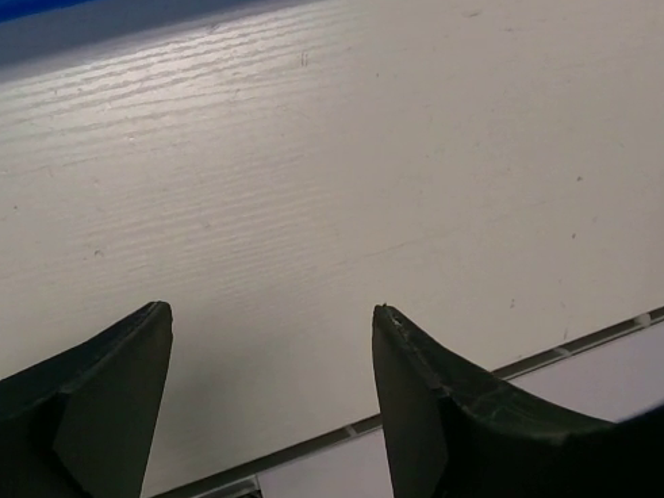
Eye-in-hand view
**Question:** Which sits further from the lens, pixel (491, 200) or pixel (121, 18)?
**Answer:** pixel (491, 200)

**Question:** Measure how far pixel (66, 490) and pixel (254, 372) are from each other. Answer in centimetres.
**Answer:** about 20.9 centimeters

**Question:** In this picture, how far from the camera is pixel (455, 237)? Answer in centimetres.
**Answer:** about 31.6 centimeters

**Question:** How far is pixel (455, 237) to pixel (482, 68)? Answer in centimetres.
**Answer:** about 9.7 centimeters

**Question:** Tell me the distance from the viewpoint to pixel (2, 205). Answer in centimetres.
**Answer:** about 23.5 centimeters

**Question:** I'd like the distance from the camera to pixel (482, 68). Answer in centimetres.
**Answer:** about 30.9 centimeters

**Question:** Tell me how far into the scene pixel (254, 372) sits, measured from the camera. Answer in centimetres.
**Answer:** about 28.5 centimeters

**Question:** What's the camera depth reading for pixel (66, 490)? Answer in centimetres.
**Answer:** about 7.9 centimeters

